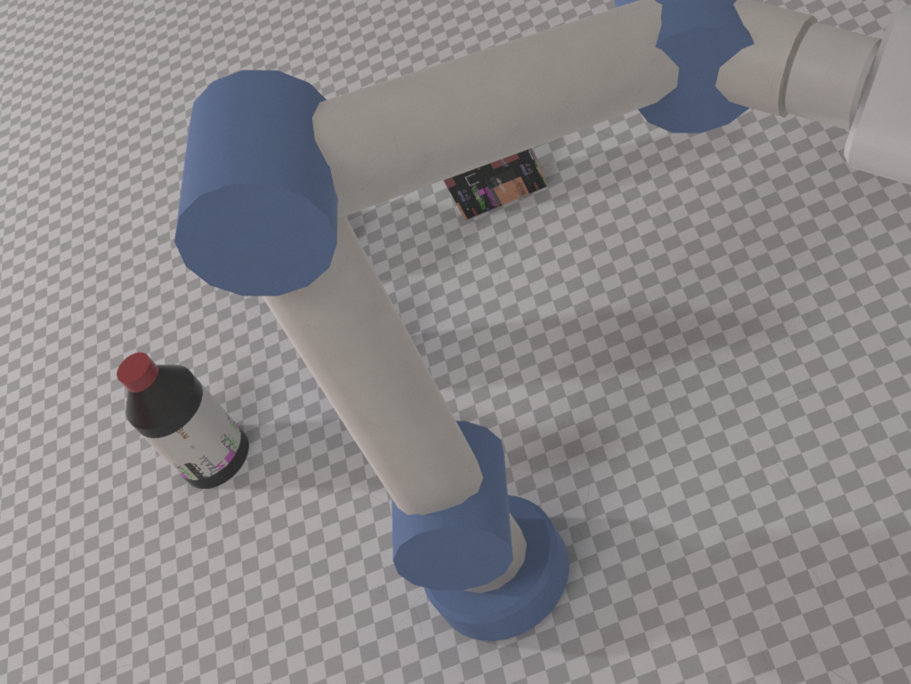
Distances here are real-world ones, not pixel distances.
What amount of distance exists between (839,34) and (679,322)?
0.35m

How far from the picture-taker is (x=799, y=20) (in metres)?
0.78

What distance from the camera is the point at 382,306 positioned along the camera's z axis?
0.76 meters

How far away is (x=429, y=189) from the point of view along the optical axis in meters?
1.29

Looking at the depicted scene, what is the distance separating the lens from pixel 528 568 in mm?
950

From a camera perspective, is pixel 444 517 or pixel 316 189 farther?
pixel 444 517

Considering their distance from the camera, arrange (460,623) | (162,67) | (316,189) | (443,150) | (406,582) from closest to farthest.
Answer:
(316,189)
(443,150)
(460,623)
(406,582)
(162,67)

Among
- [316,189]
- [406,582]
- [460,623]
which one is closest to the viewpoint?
[316,189]

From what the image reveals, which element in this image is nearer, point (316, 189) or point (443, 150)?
point (316, 189)

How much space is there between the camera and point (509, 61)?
29.12 inches

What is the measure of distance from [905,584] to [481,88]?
1.396 feet

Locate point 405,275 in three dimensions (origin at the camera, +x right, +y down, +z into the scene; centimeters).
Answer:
(-4.5, -5.9, 123.0)

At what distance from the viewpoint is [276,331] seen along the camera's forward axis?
125.0 centimetres

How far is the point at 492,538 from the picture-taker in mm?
877

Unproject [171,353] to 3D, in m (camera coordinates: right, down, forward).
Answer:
(-0.267, 0.010, 1.287)

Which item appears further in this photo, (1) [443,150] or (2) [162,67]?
(2) [162,67]

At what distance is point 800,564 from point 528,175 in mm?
454

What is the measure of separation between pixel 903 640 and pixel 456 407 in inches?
15.79

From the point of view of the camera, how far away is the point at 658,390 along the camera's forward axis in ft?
3.43

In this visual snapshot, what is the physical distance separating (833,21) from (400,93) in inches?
25.39

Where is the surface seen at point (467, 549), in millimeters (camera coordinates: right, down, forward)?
(8, 134, 886)

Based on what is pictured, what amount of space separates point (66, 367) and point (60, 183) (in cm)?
29.4

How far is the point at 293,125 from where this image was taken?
0.68 m
